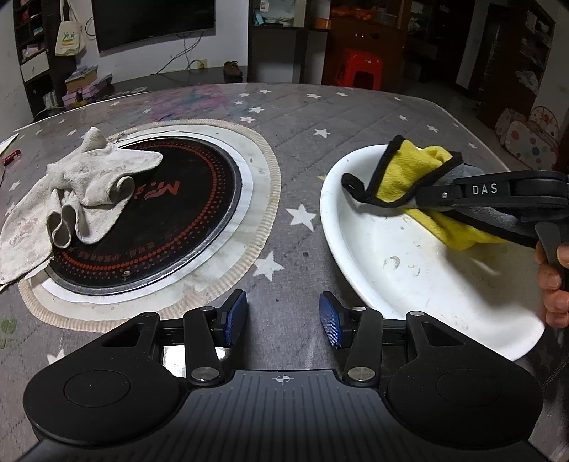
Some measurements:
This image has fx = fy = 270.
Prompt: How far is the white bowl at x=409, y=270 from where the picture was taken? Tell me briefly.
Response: Roughly 7.4 in from the viewpoint.

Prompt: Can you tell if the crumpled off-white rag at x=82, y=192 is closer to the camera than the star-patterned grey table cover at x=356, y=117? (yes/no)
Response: yes

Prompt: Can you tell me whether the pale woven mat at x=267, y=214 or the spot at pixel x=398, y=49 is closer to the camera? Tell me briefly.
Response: Pretty sure it's the pale woven mat at x=267, y=214.

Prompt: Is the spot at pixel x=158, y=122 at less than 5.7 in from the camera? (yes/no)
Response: no

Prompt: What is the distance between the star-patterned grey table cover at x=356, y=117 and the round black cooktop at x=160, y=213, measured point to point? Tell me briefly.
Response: roughly 12.6 in

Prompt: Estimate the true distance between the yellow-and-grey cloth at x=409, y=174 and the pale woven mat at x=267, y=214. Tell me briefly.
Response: Roughly 5.2 in.

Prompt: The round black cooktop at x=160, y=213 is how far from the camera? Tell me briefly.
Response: Its depth is about 8.8 in.

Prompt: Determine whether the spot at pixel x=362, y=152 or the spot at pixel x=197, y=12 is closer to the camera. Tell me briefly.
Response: I'd say the spot at pixel x=362, y=152.

